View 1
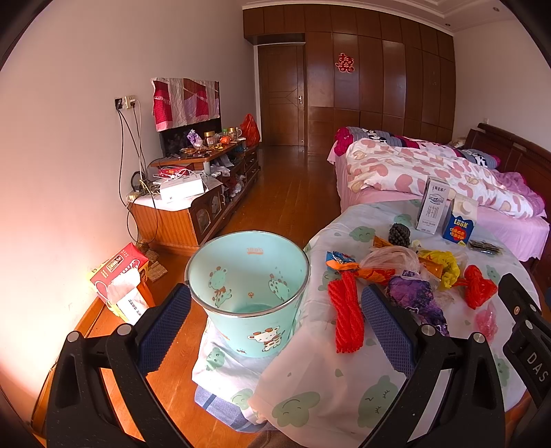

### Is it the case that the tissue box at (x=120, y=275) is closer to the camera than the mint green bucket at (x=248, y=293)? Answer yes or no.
No

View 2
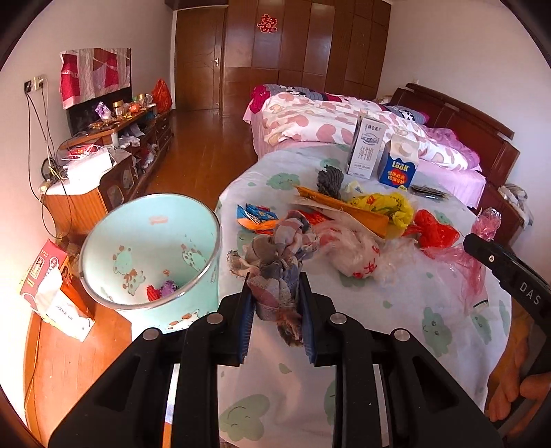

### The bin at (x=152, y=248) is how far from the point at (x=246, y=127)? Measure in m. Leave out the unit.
2.60

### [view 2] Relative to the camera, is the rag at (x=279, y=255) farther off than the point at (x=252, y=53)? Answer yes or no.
No

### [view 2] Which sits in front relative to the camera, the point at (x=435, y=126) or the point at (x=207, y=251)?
point at (x=207, y=251)

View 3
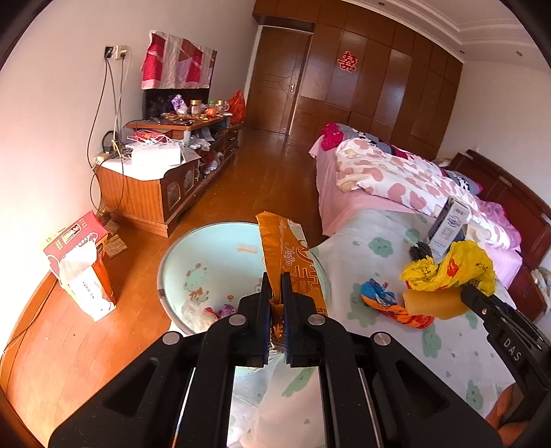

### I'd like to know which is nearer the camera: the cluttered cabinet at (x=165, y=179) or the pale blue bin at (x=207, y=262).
pale blue bin

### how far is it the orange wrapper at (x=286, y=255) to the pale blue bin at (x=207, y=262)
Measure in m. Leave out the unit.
0.26

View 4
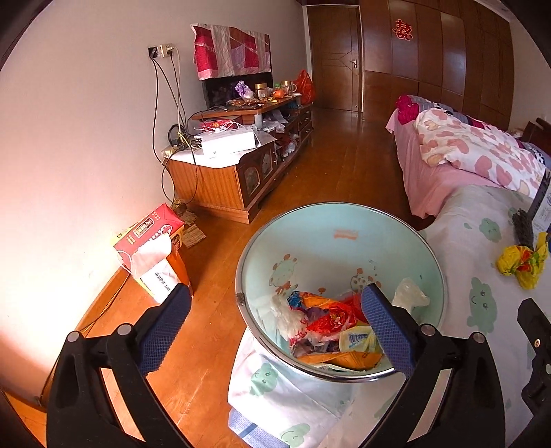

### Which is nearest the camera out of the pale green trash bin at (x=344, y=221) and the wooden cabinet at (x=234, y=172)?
pale green trash bin

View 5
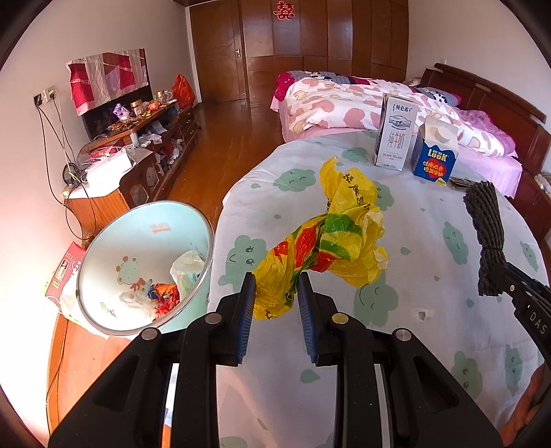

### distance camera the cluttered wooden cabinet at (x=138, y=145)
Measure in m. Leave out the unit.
0.97

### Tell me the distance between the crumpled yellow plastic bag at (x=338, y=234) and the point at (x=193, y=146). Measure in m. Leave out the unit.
2.12

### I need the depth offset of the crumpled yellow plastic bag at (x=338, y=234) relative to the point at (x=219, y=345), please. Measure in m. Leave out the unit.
0.05

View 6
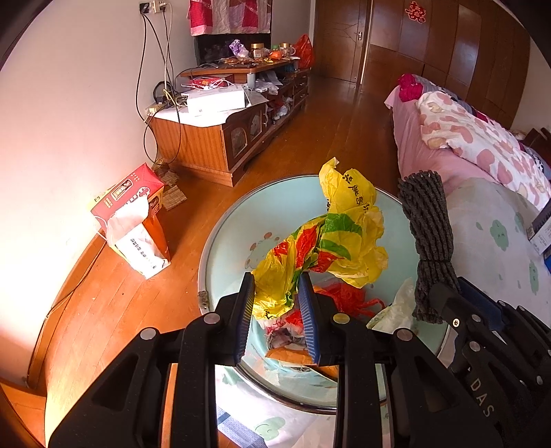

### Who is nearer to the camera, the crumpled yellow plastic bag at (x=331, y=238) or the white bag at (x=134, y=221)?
crumpled yellow plastic bag

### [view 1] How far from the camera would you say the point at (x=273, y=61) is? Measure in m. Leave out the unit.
3.04

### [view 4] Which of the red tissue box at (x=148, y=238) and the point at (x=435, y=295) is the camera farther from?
red tissue box at (x=148, y=238)

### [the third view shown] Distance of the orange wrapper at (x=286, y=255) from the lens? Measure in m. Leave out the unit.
0.12

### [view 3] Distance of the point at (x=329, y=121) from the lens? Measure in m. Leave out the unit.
3.01

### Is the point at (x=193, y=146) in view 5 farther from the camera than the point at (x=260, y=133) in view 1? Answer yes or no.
No

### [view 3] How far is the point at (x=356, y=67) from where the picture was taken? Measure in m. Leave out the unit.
2.38

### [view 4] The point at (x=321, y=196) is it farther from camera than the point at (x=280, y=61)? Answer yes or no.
No

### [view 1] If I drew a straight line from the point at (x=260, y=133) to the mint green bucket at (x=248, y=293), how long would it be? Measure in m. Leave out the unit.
3.92

